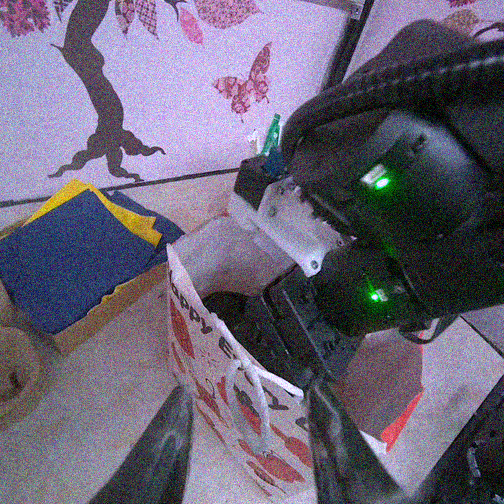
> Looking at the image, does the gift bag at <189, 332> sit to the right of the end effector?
nope
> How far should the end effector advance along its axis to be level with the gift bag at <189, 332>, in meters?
Still 0.122 meters.
